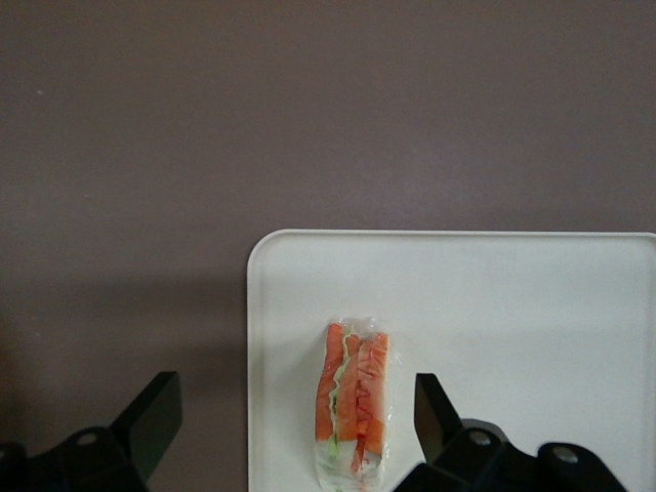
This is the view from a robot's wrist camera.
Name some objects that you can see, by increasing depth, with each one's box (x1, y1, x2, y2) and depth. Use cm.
1. wrapped sandwich: [315, 320, 388, 492], 25.6 cm
2. white tray: [248, 230, 656, 492], 35.2 cm

